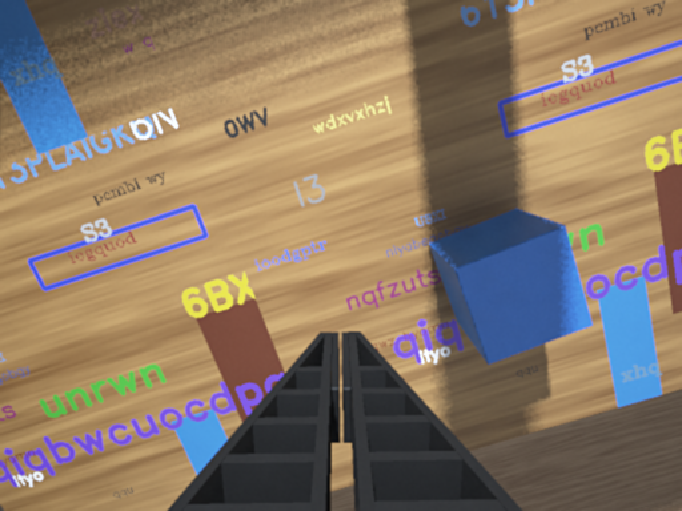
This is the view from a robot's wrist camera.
At what distance from the camera does the block at (512,282) appear?
(A) 4.0 inches
(B) 2.1 inches
(C) 7.4 inches
Answer:
(C) 7.4 inches
Based on this photo, what's the distance between the block at (512,282) and the point at (674,240)?
(A) 2.8 inches
(B) 4.8 inches
Answer:
(B) 4.8 inches
Compute the depth of the point at (508,136) in camera coordinates.
(A) 15.8 inches
(B) 8.7 inches
Answer:
(B) 8.7 inches
What is the Euclidean distance between the point at (616,131) and the point at (474,202)?
(A) 6.3 inches
(B) 3.2 inches
Answer:
(B) 3.2 inches
Can you tell how far the point at (151,258) is from the camera?
(A) 20.2 inches
(B) 9.2 inches
Answer:
(B) 9.2 inches
Let me know the depth of the point at (452,326).
(A) 15.7 inches
(B) 25.2 inches
(C) 9.8 inches
(D) 40.5 inches
Answer:
(C) 9.8 inches
